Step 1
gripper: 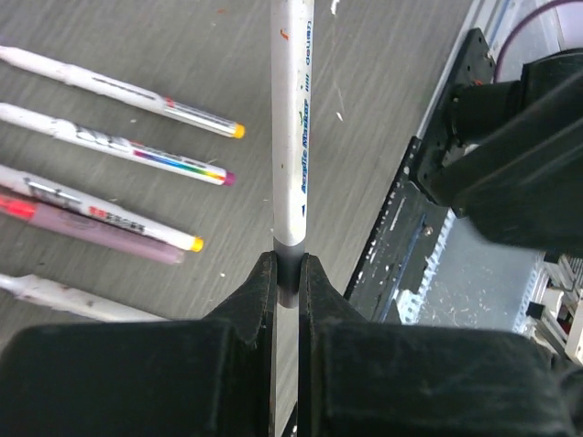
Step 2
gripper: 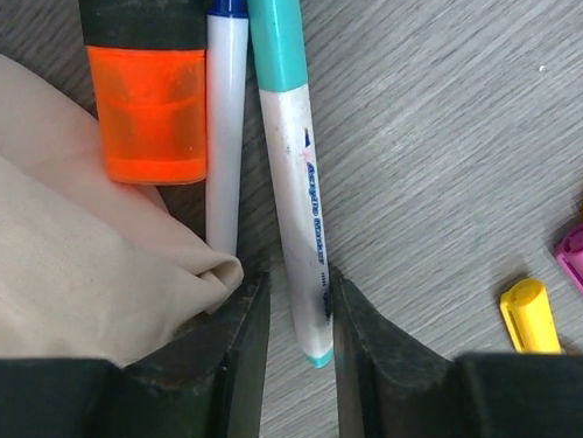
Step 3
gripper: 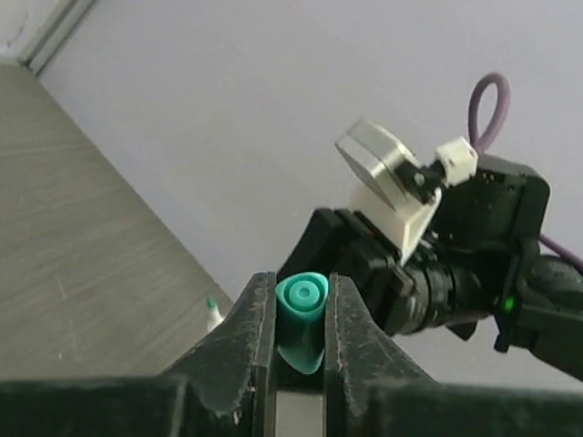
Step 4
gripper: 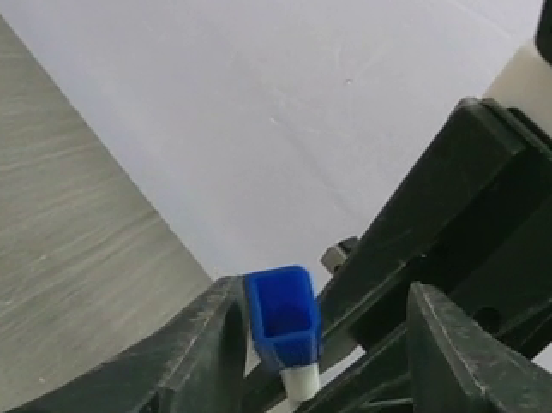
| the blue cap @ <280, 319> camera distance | 118 mm. |
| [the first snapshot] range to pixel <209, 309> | 245 mm. |
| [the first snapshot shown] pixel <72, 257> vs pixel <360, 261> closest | Pixel <72, 257>. |
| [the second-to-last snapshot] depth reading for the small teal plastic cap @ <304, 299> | 125 mm. |
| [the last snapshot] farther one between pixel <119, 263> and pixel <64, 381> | Pixel <119, 263>. |
